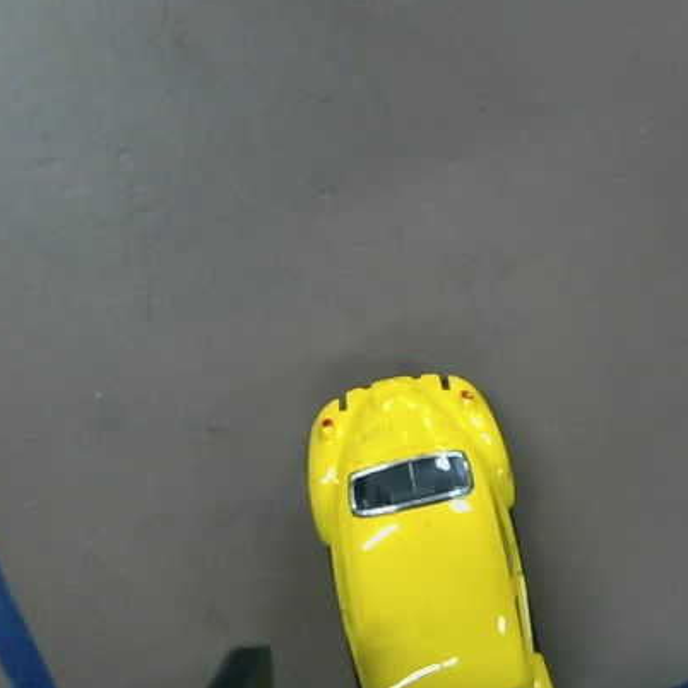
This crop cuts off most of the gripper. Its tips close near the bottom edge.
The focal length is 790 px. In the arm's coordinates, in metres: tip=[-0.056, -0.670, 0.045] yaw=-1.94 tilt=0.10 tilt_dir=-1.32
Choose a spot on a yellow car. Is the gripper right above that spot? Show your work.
Yellow car: pixel (408, 461)
Going straight down, the gripper lands at: (504, 649)
Offset right in the image ≈ -0.020 m
Offset up in the image ≈ 0.041 m
Image right, in the arm's axes = (cos(yaw), sin(yaw)) = (cos(-1.94), sin(-1.94)) = (-0.361, -0.933)
Image up, in the arm's axes = (-sin(yaw), cos(yaw)) = (0.933, -0.361)
Move = offset right × image right + offset up × image up = -0.020 × (-0.361, -0.933) + 0.041 × (0.933, -0.361) = (0.045, 0.004) m
Goal = tip + move = (-0.056, -0.670) + (0.045, 0.004) = (-0.011, -0.666) m
Length of the move = √(0.045² + 0.004²) = 0.045 m
Lined up (within 0.02 m)? 0.045 ≥ 0.02, so no
